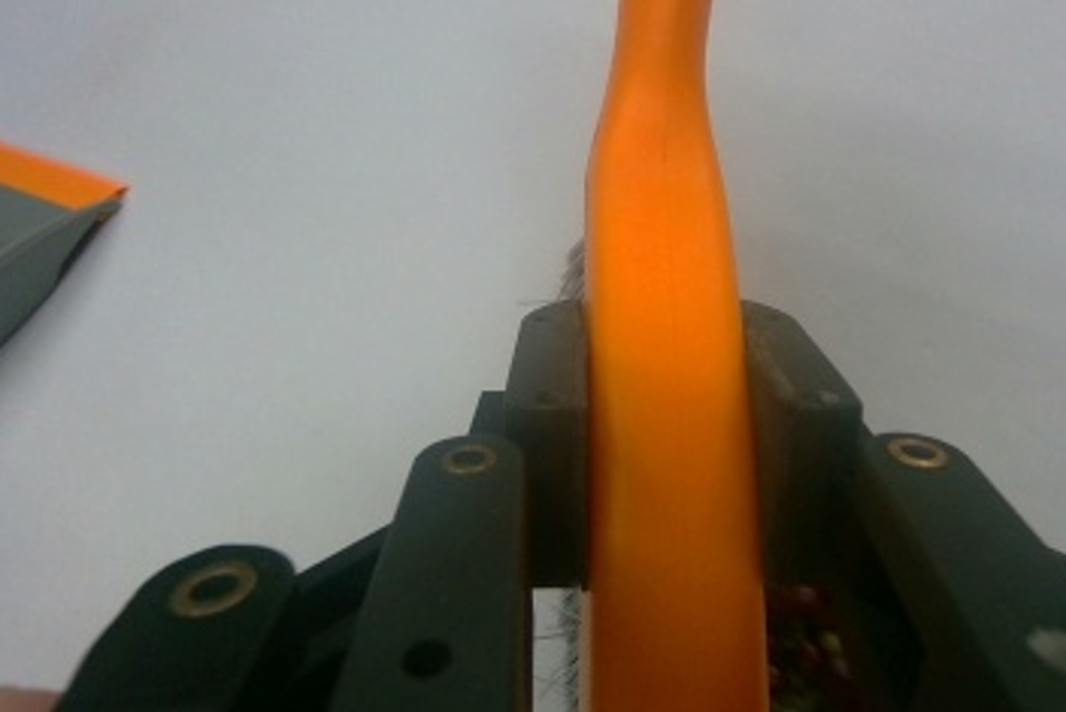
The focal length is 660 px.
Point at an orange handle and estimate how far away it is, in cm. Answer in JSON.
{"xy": [667, 455], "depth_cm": 8.0}
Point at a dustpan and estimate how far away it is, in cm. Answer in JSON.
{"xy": [22, 228], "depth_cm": 22.2}
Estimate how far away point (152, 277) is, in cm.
21.4
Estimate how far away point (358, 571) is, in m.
0.069
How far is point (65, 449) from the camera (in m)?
0.198
